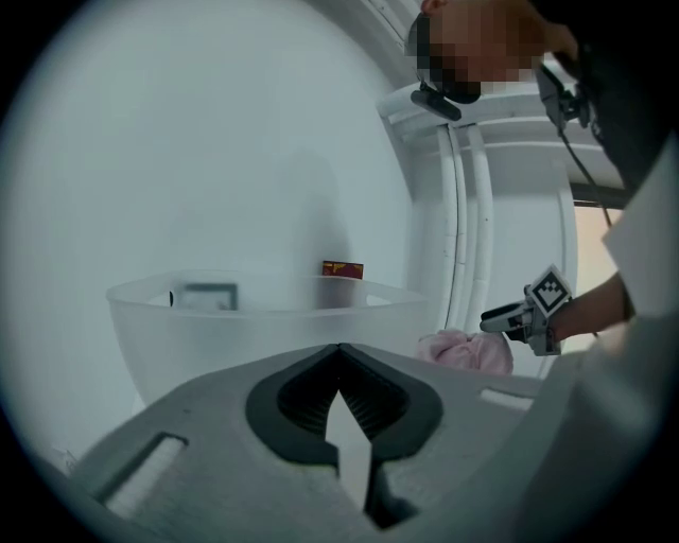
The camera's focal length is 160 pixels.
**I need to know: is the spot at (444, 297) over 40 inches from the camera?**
no

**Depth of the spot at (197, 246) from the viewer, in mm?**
270 millimetres

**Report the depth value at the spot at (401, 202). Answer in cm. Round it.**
92 centimetres

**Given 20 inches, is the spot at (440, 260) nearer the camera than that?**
no

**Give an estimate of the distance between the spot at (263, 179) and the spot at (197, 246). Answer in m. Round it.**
0.23 metres

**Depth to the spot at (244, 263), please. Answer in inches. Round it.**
14 inches

